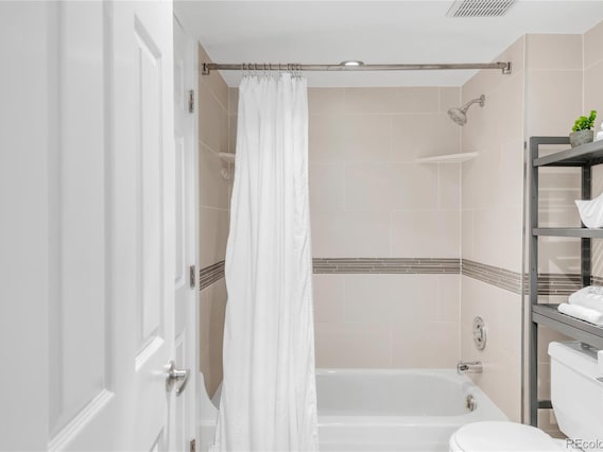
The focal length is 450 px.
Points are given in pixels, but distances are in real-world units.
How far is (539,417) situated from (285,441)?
3.95 ft

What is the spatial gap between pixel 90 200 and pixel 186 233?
1346mm

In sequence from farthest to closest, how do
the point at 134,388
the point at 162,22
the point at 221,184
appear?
the point at 221,184, the point at 162,22, the point at 134,388

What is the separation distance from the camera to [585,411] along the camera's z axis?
1.63m

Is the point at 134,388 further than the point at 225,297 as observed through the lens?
No

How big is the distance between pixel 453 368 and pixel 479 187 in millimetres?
1186

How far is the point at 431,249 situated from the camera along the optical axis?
294cm

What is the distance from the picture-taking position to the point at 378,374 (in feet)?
9.56

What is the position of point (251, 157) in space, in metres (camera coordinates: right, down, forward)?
(-0.23, -0.31, 2.04)

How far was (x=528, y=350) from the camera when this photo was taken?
6.86 feet

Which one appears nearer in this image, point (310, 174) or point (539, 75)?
point (539, 75)

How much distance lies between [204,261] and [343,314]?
1.15 metres

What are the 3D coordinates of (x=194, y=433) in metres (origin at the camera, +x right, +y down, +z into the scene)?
(-0.48, 0.93, 2.00)

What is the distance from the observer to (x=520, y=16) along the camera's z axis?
1.92 meters

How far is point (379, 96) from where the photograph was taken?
9.62ft

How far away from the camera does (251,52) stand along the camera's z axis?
2.37 metres

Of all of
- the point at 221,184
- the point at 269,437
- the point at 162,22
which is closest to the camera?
the point at 162,22

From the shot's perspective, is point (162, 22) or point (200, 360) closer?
point (162, 22)

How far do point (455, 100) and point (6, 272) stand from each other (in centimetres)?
297

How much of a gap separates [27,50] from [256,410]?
183 centimetres

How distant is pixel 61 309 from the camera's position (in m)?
0.54

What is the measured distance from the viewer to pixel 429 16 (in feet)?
6.32

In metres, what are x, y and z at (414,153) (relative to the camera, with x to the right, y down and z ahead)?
(0.74, -0.47, 2.94)
